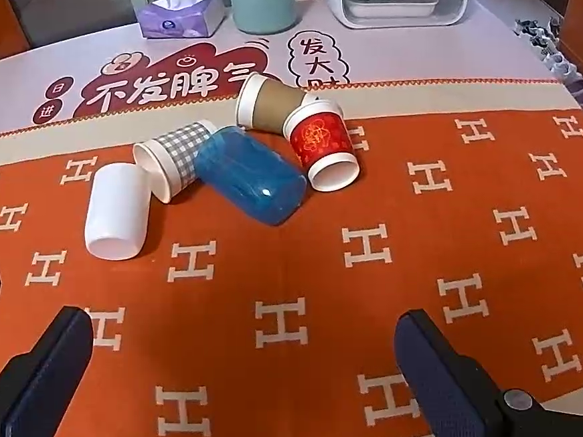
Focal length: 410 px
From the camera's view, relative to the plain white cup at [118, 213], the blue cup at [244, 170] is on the right.
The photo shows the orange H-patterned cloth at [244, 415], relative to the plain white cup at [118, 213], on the right.
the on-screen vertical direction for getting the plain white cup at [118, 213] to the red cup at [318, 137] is up
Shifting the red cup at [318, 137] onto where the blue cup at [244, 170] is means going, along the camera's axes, 76 mm left, 35 mm down and 7 mm back.
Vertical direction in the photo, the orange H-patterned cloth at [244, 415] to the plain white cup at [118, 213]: up.
